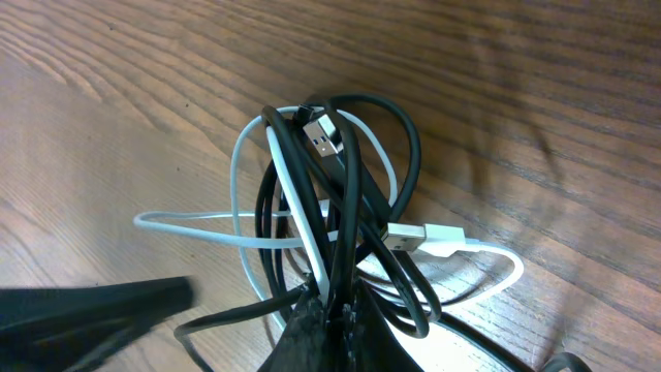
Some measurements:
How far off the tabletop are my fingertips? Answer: 0.094 m
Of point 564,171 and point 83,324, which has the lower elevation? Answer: point 564,171
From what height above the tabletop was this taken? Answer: 0.170 m
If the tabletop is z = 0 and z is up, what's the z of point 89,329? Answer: 0.119 m
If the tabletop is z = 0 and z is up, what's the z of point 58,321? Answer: 0.126 m
